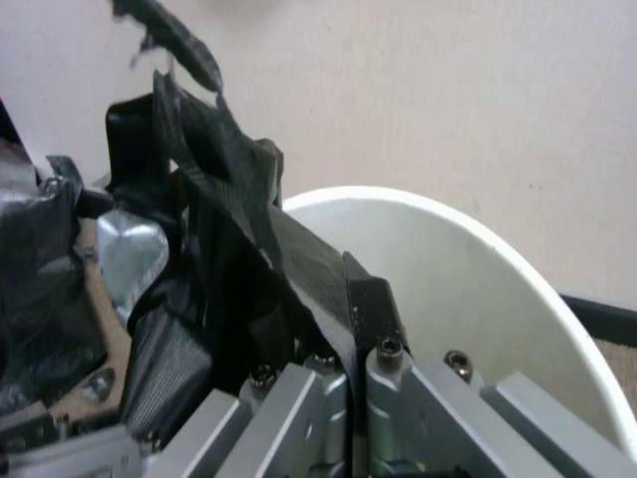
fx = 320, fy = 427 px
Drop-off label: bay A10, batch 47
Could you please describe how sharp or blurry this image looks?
Slightly soft and grainy
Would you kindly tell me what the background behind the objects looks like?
The background is a plain, pale wall with a dark strip along its base at the right.
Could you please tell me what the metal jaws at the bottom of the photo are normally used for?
They are normally used for gripping and holding objects.
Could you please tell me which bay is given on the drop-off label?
Bay A10
camera to the surface at (x=94, y=56) distance pls
In inches, please. Just the number.
19.8
